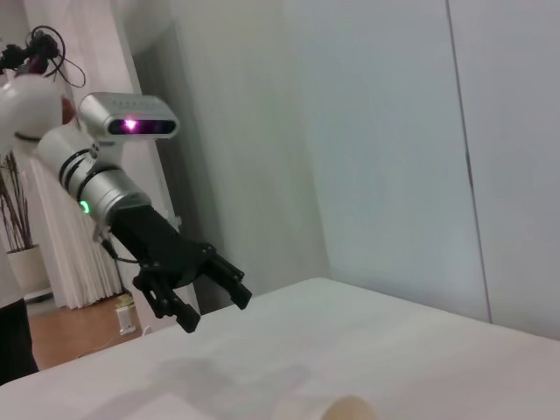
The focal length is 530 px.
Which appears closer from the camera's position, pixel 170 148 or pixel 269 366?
pixel 269 366

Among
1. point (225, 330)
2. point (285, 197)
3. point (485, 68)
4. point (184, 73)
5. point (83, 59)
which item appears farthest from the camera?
point (83, 59)

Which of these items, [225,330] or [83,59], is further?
[83,59]

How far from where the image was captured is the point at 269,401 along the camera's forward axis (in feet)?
2.005

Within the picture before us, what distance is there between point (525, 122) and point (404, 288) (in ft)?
1.174

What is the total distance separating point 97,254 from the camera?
4018 mm

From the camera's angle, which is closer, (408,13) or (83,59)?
(408,13)

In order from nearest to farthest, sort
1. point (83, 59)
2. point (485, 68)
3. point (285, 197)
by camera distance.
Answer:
point (485, 68) < point (285, 197) < point (83, 59)

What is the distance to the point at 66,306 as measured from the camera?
4008 millimetres

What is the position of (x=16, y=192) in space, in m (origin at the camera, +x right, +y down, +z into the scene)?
(-2.114, -0.153, 4.194)

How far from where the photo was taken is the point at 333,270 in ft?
3.505

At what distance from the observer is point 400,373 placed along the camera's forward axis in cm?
62.0

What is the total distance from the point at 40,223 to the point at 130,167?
2111 mm

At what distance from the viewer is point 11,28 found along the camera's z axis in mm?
4288

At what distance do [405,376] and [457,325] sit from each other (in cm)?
15.0

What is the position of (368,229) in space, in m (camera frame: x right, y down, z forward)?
(0.146, 0.032, 0.930)

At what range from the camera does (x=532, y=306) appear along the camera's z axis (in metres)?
0.664

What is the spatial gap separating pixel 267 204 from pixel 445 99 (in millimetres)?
932

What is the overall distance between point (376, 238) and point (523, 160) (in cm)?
33.1

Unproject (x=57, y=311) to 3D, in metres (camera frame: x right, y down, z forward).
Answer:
(-1.651, 0.725, 3.862)

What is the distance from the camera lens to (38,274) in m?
4.282

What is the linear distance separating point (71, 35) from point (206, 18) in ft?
4.530

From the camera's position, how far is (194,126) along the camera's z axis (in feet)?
6.555
